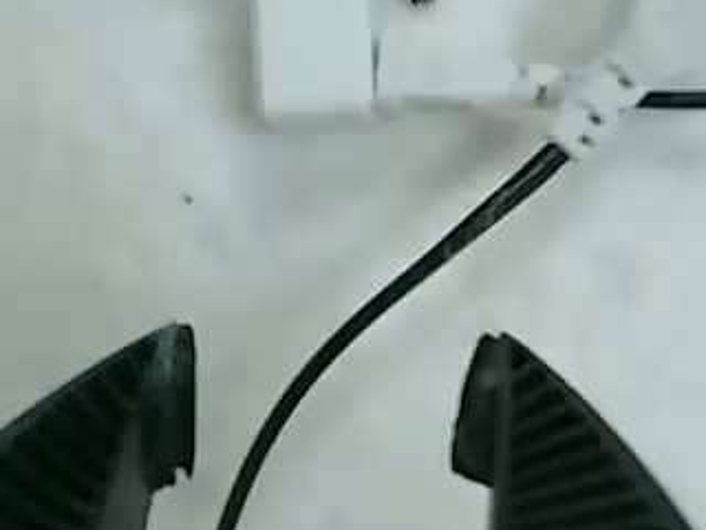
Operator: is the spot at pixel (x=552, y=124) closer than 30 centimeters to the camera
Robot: yes
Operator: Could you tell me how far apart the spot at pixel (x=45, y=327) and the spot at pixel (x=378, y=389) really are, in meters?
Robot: 0.076 meters
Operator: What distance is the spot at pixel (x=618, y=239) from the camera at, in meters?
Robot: 0.189 meters
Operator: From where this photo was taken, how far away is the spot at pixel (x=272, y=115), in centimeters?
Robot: 18.0 centimeters
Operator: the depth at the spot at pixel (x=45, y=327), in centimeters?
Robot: 21.7 centimeters
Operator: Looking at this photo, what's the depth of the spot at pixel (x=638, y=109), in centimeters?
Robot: 18.8 centimeters
